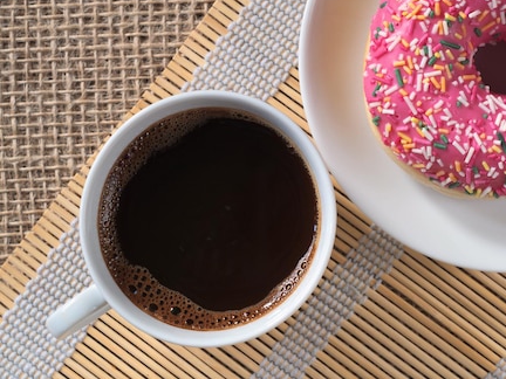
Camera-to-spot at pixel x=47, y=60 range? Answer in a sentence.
I'd say 17.5 inches.
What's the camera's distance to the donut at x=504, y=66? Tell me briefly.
Maybe 16.5 inches.
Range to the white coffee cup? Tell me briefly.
15.2 inches, roughly.
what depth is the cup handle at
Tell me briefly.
Close to 15.0 inches.
